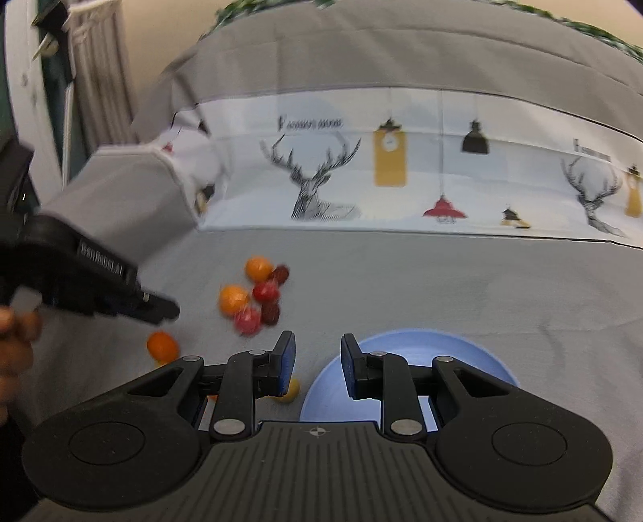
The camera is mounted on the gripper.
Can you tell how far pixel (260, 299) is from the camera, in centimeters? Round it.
36 centimeters

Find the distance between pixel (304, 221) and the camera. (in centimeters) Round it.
52 centimeters

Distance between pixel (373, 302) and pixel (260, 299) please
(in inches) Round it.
5 inches

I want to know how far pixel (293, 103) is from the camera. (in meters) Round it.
0.53 meters

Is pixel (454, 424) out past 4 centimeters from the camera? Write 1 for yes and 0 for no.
1

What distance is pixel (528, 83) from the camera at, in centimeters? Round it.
39 centimeters

